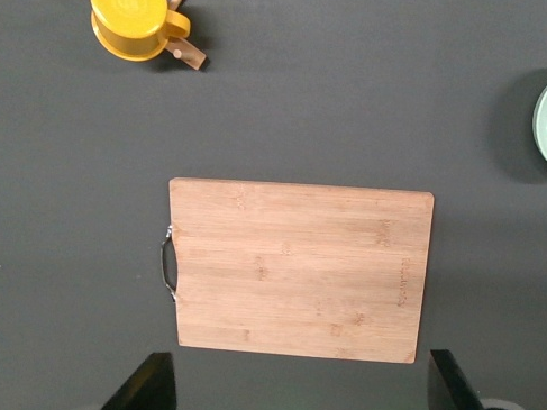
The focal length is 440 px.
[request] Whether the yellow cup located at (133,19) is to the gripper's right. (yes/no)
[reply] no
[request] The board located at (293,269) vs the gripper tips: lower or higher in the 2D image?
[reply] higher
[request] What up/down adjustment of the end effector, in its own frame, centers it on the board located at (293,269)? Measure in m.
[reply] down by 0.043
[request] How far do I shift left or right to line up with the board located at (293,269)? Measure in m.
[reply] left by 0.038
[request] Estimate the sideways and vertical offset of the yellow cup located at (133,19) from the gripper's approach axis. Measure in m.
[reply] left by 0.178 / up by 0.225
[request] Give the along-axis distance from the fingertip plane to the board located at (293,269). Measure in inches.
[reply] 15.8
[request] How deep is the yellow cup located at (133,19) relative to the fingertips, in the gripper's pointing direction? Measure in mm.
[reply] 267
